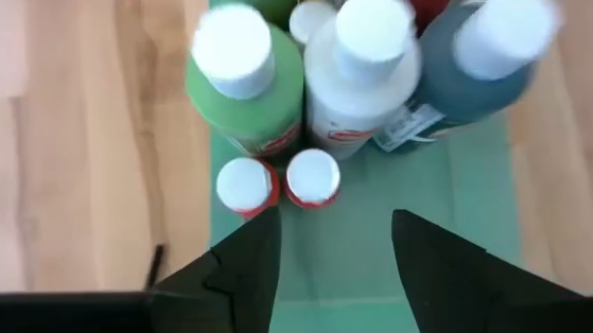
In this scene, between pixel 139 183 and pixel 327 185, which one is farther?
pixel 139 183

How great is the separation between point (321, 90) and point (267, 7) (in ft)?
0.275

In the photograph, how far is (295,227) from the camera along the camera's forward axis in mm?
268

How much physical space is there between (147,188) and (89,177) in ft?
0.156

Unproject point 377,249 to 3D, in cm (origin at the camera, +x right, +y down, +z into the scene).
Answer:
(6.3, 6.4, 26.5)

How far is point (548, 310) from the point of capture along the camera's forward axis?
0.150 feet

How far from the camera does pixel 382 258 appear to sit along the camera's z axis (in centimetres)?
26.4

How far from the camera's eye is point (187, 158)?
27.5 cm

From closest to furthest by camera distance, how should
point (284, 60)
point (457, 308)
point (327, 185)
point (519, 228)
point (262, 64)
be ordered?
point (457, 308)
point (262, 64)
point (284, 60)
point (327, 185)
point (519, 228)

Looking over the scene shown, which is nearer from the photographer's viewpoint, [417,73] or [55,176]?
[417,73]

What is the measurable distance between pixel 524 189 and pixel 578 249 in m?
0.062

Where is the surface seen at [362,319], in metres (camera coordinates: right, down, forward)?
(0.050, 0.116, 0.260)

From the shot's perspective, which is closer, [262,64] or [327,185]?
[262,64]

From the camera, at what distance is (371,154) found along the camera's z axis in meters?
0.274

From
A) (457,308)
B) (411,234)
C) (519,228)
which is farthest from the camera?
(519,228)

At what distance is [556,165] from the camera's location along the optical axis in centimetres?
27.1

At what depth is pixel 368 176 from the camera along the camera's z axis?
27.2 centimetres

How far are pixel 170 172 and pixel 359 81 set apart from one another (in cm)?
19.6

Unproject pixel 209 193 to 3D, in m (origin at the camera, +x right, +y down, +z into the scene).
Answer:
(-0.068, 0.021, 0.272)

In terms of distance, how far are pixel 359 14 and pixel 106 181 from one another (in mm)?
242

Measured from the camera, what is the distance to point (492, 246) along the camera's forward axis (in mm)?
264

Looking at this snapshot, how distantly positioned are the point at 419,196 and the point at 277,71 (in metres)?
0.181

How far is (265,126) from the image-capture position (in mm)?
142
